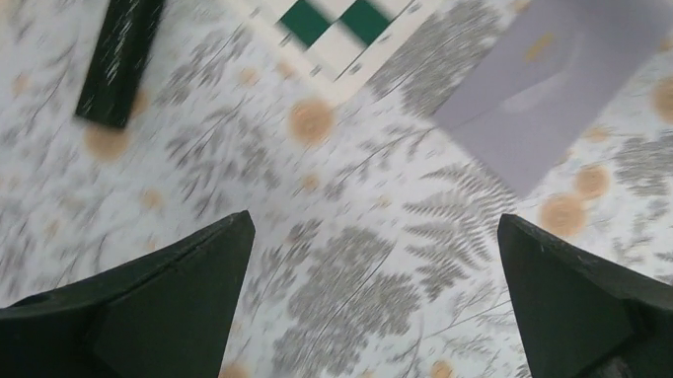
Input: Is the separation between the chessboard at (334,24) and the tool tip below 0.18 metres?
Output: no
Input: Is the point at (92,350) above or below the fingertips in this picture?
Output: below
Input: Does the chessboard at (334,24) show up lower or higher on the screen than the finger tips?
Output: higher
